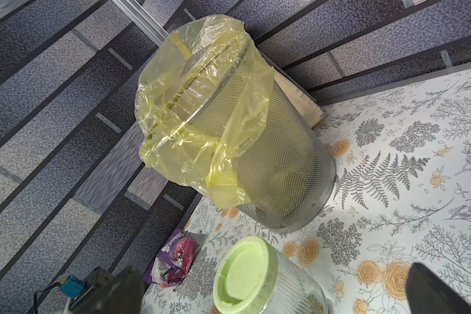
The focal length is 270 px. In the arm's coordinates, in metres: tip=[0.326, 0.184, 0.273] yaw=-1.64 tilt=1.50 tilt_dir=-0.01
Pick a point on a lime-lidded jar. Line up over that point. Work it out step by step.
Lime-lidded jar: pixel (272, 295)
Spot straight below the gripper: below the picture
Offset right in the picture ~ -0.120 m
Offset up in the picture ~ 0.096 m
Picture right, in the arm's axes = (cos(yaw), sin(yaw)) = (cos(-1.64), sin(-1.64)) = (-0.069, -0.998)
Picture up, in the arm's axes = (-sin(yaw), cos(yaw)) = (0.998, -0.069)
Move = offset right * picture right + offset up * picture up = -0.120 * (-0.069, -0.998) + 0.096 * (0.998, -0.069) = (0.104, 0.113) m
Goal = tip + move = (0.326, 0.184) + (0.104, 0.113) = (0.430, 0.297) m
Distance to move = sqrt(0.104**2 + 0.113**2) = 0.154 m
Already lined up (within 0.02 m)? 0.154 >= 0.02, so no
